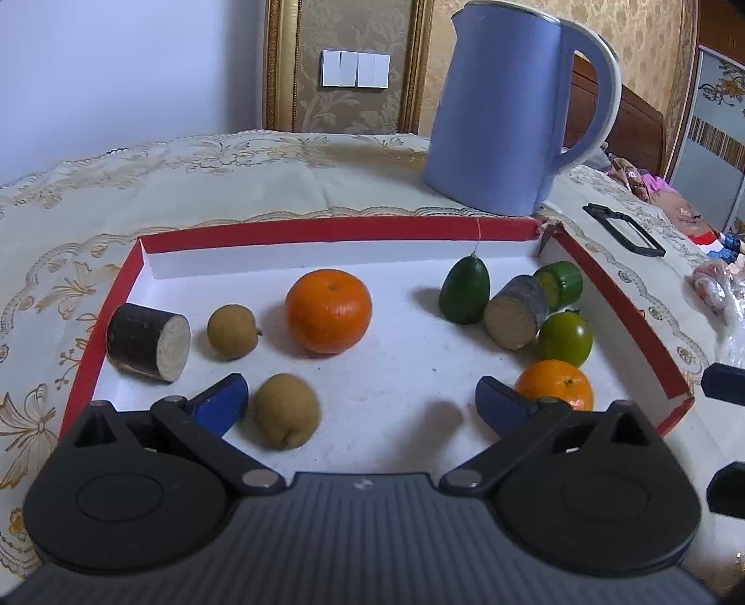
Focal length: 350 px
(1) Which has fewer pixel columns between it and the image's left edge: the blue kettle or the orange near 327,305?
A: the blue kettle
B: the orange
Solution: B: the orange
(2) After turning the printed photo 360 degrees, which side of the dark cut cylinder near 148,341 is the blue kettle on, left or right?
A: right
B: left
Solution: A: right
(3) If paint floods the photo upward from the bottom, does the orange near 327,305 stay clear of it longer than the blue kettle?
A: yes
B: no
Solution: B: no
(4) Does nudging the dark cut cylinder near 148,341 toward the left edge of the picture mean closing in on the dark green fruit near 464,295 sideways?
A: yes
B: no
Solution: B: no
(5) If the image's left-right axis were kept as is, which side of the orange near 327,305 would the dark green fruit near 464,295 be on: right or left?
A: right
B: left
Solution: A: right
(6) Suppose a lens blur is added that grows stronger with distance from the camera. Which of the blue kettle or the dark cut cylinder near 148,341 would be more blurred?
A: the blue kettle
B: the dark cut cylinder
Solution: A: the blue kettle
